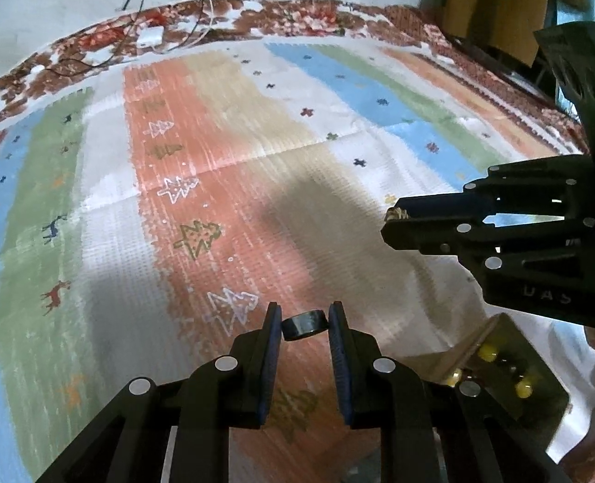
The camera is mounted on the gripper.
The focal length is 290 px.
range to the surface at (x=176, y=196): 24.9 centimeters.
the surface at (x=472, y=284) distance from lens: 22.1 centimeters.
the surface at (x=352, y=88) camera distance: 43.7 centimeters.
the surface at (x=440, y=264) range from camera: 23.3 centimeters.
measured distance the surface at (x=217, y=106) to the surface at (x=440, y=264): 34.2 centimeters.
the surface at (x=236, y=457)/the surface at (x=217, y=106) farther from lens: The surface at (x=217, y=106).
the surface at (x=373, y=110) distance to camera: 39.1 centimeters.
